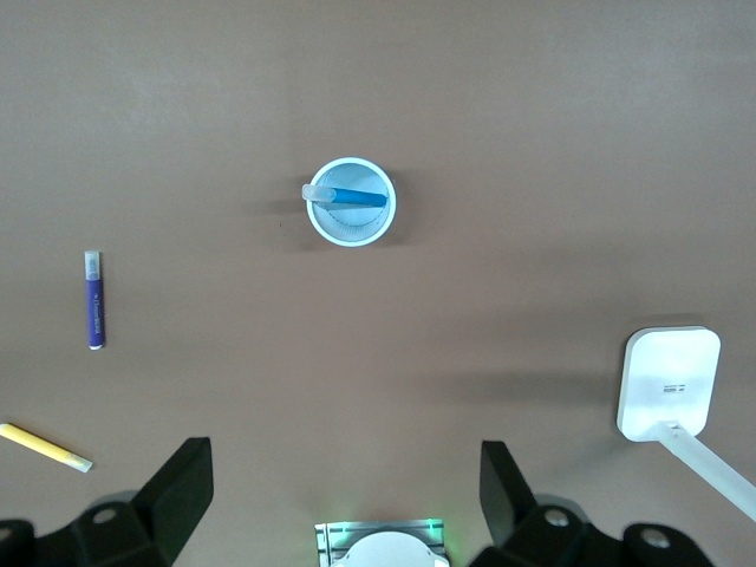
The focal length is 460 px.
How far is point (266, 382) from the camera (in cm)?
62.6
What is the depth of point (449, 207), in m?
0.561
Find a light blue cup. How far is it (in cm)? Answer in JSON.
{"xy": [345, 225], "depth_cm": 55.7}
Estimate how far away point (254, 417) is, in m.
0.641
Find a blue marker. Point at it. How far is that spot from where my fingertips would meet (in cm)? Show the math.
Where the fingertips would meet: pixel (350, 451), depth ≈ 16.4 cm
Blue marker: pixel (96, 307), depth ≈ 58.4 cm
Ahead = object depth - fingertip depth = 58.4 - 16.4 = 42.0 cm
Right of the fingertips ≈ -35.6 cm
Down from the fingertips ≈ -3.1 cm
Total distance = sqrt(ahead^2 + right^2 + down^2) = sqrt(42.0^2 + (-35.6)^2 + (-3.1)^2) = 55.1 cm
